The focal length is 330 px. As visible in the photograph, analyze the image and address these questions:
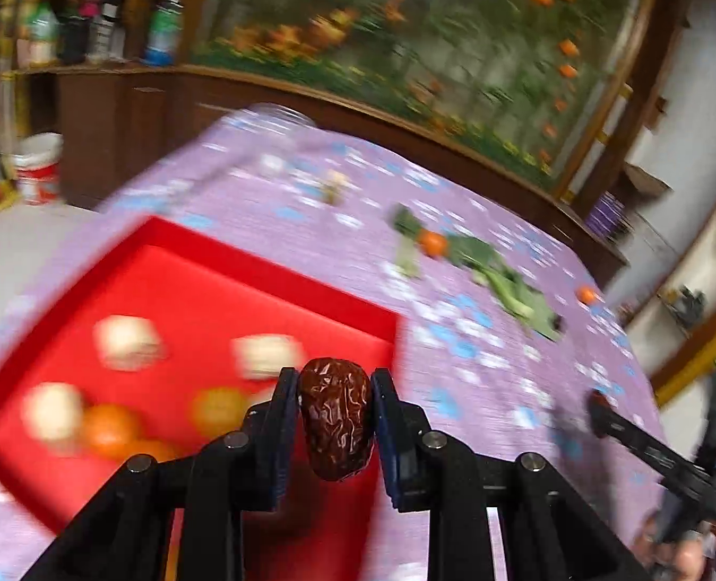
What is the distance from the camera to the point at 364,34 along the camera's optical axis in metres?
0.966

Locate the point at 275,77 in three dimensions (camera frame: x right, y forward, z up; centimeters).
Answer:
(-30.8, 105.2, 84.1)

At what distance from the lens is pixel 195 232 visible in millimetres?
231

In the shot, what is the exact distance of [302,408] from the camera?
10.6 centimetres

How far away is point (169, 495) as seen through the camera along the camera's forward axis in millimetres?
57

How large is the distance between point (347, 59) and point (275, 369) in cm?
128.6

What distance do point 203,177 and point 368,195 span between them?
0.777 ft

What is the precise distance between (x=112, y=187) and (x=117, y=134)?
262 mm

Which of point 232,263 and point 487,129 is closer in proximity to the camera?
point 232,263

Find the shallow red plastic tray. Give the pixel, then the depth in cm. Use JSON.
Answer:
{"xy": [230, 296], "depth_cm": 24.3}

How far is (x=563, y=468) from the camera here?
0.236 meters

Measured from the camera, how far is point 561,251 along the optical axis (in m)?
0.677

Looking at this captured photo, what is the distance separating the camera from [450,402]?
9.79 inches

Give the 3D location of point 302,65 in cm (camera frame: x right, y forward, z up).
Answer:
(-20.0, 104.4, 88.1)

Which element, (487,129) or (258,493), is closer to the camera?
(258,493)

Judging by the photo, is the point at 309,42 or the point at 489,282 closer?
the point at 489,282

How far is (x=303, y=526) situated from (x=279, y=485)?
0.116 metres

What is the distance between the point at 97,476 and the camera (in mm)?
113
